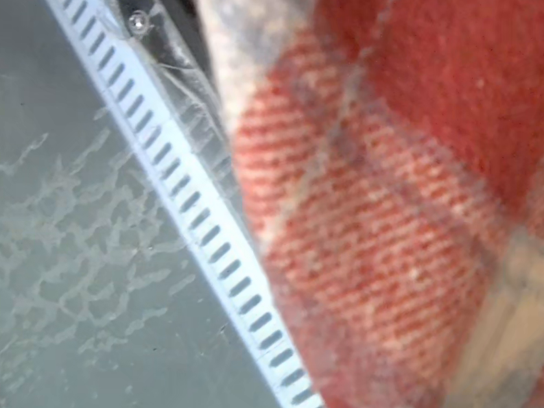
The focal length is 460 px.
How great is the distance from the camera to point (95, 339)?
1.145 feet

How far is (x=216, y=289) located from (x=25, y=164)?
16.9 cm

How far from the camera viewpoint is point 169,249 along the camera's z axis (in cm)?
30.0

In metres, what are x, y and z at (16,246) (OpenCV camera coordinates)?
(-0.172, 0.027, 0.382)

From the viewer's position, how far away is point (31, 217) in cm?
36.8

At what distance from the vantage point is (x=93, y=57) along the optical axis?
12.28 inches

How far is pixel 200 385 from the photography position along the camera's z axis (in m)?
0.301

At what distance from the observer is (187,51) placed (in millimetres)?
271

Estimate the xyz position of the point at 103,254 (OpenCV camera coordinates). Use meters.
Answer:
(-0.101, 0.030, 0.332)

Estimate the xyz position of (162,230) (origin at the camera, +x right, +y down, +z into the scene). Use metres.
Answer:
(-0.060, 0.014, 0.300)

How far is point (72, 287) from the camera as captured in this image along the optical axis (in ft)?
1.165

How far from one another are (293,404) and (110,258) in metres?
0.148

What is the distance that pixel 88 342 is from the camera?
353mm

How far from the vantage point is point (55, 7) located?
32.4cm
